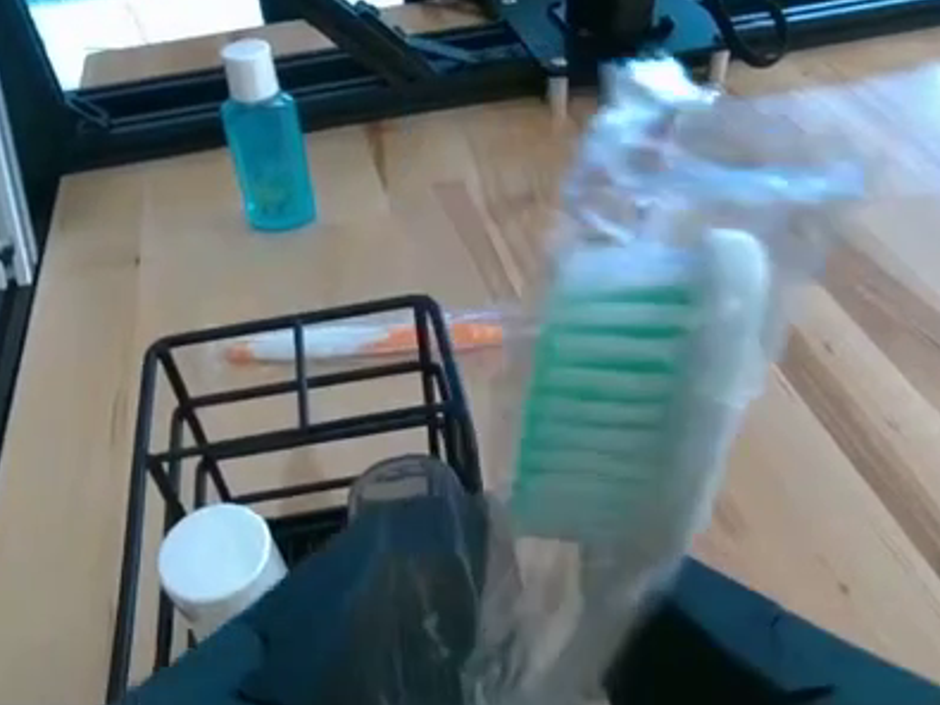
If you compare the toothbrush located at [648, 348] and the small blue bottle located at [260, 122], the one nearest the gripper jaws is the toothbrush.
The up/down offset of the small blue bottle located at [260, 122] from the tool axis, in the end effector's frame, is 5.5 cm up.
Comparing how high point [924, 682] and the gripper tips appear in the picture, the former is lower.
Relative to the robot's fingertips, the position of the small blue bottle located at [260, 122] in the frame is higher.
